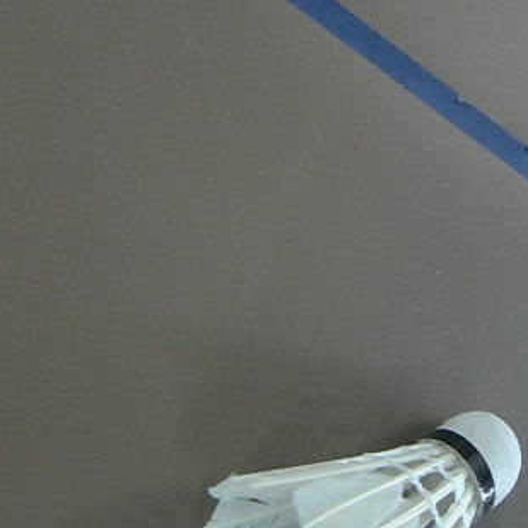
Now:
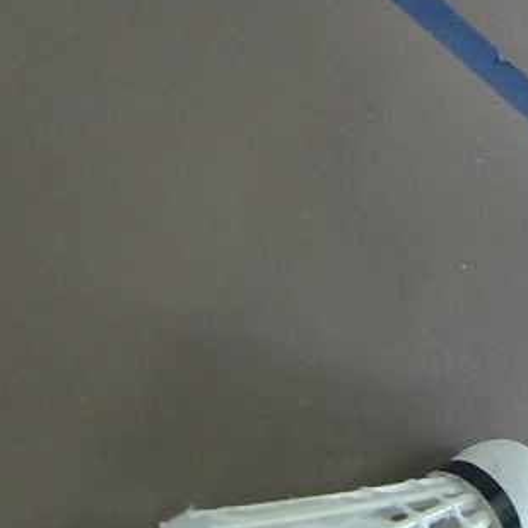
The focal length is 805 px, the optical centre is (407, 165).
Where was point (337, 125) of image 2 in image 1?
[329, 165]
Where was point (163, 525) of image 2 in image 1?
[211, 489]
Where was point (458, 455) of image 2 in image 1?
[441, 425]
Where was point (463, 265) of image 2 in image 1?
[438, 272]
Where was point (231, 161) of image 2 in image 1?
[246, 200]
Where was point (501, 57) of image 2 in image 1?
[459, 99]
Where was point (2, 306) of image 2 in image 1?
[77, 326]
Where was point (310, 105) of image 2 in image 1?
[306, 150]
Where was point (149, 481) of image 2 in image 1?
[197, 457]
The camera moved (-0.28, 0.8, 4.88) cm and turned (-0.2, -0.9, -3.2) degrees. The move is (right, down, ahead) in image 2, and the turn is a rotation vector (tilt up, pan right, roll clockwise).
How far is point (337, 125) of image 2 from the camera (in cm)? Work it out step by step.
Match in image 1: (329, 165)
Lens distortion: small
Without the rotation = (329, 165) rotated by (0.2, 0.9, 3.2) degrees = (342, 158)
Disparity in y = 158 - 125 = 33 px
Pixels from centre = 158 - 165 = -7 px
Depth = (focal length × move down - pixels from centre × move ahead) / disparity = (805 × 0.8 - (-7) × 4.88) / 33 = (644 - (-34.16)) / 33 = 678.16 / 33 = 20.6 cm
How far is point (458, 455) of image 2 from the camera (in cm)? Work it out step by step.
Match in image 1: (441, 425)
Lens distortion: small
Without the rotation = (441, 425) rotated by (0.2, 0.9, 3.2) degrees = (439, 424)
Disparity in y = 424 - 455 = -31 px
Pixels from centre = 424 - 165 = 259 px
Depth = (focal length × move down - pixels from centre × move ahead) / disparity = (805 × 0.8 - 259 × 4.88) / (-31) = (644 - 1263.92) / (-31) = -619.92 / (-31) = 20.0 cm
